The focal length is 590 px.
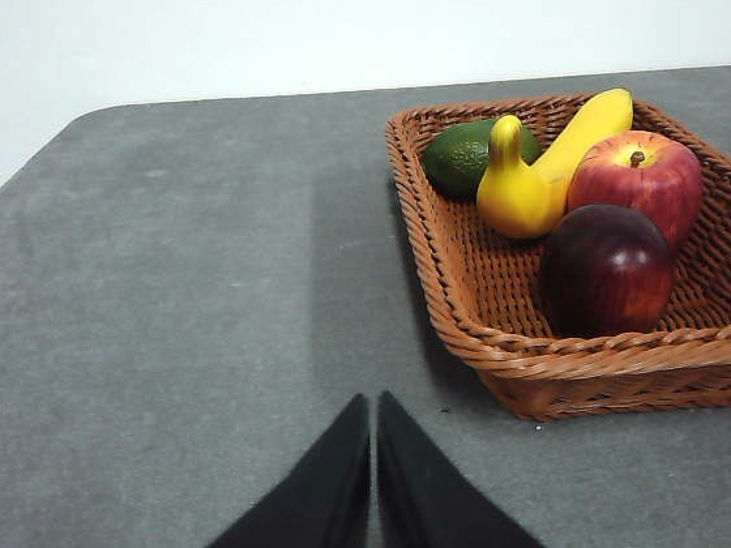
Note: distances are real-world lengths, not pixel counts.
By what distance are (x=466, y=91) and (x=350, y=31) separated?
0.147m

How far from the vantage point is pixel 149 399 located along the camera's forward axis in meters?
0.292

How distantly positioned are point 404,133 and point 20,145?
526 mm

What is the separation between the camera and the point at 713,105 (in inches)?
23.81

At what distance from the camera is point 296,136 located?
23.22 inches

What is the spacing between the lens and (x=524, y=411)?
0.260 meters

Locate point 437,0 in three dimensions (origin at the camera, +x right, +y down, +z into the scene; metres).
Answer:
(0.079, -0.300, 0.648)

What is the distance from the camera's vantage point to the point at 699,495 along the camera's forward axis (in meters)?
0.234

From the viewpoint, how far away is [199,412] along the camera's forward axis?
28.3 cm

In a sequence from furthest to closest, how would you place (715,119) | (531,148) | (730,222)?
(715,119)
(531,148)
(730,222)

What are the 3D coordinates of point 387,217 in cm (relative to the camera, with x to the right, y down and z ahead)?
(1.6, -4.2, 43.7)

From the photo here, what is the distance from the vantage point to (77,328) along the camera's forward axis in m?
0.342

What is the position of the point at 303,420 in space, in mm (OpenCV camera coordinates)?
(-29, 68, 276)

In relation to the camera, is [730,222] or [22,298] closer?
[730,222]

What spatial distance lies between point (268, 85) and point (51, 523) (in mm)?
549

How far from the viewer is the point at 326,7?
0.644 meters

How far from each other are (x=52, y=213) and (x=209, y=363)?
0.242 metres

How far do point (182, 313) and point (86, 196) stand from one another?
204 mm

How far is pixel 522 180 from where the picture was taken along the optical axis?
32.1 centimetres

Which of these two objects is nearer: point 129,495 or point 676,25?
point 129,495

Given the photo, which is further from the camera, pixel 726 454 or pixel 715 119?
pixel 715 119

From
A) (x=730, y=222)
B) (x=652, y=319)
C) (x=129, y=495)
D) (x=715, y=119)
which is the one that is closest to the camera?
(x=129, y=495)

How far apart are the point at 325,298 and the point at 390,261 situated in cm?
5.5
